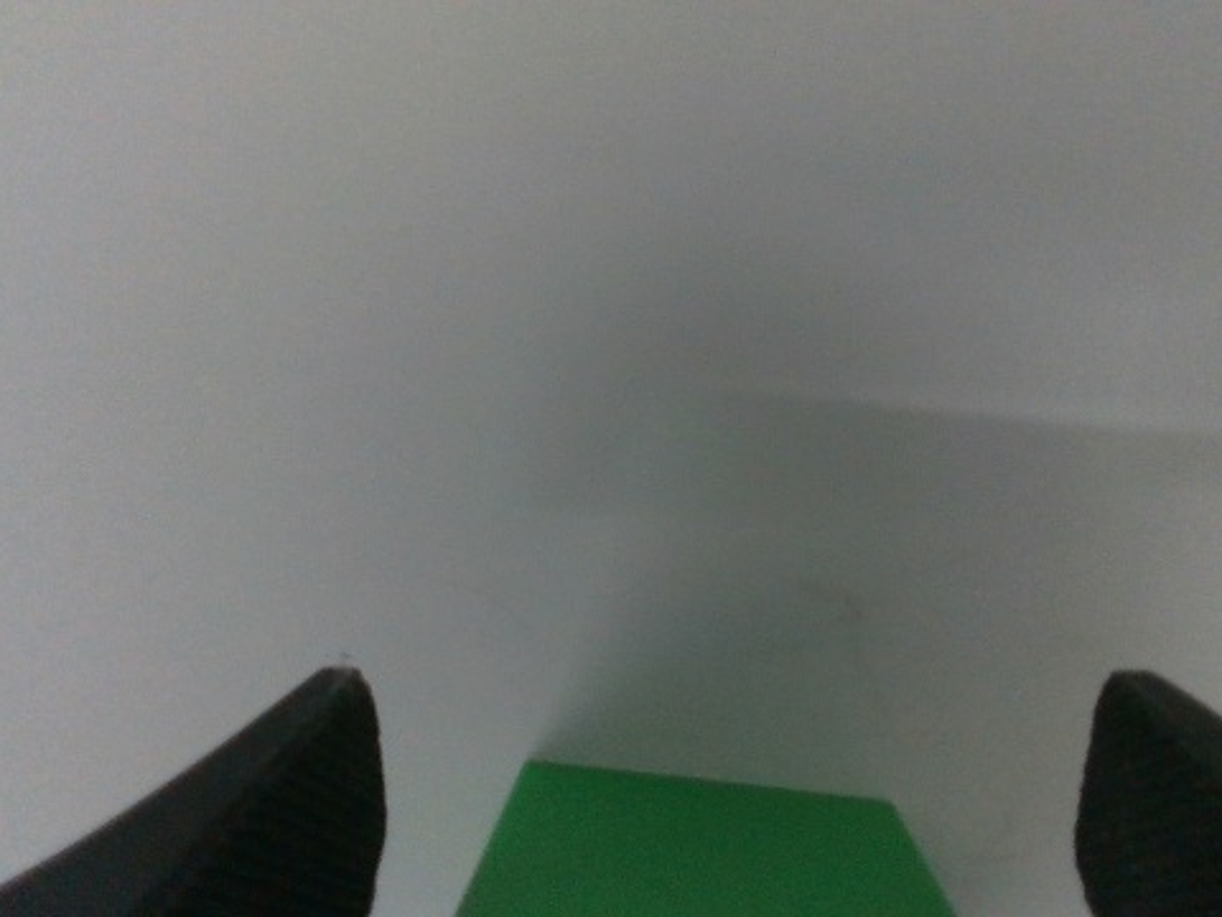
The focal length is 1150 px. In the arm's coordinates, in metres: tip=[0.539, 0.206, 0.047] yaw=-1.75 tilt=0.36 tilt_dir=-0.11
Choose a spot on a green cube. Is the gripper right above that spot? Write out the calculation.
Green cube: pixel (716, 857)
Spot straight below the gripper: (724, 701)
Error right in the picture ≈ -0.002 m
Error up in the picture ≈ -0.019 m
Picture right, in the arm's axes = (cos(yaw), sin(yaw)) = (cos(-1.75), sin(-1.75)) = (-0.178, -0.984)
Picture up, in the arm's axes = (-sin(yaw), cos(yaw)) = (0.984, -0.178)
Move = error right × picture right + error up × picture up = -0.002 × (-0.178, -0.984) + (-0.019) × (0.984, -0.178) = (-0.018, 0.005) m
Target = tip + move = (0.539, 0.206) + (-0.018, 0.005) = (0.521, 0.211) m
Distance to move = √((-0.018)² + 0.005²) = 0.019 m
Lined up (within 0.02 m)? 0.019 < 0.02, so yes
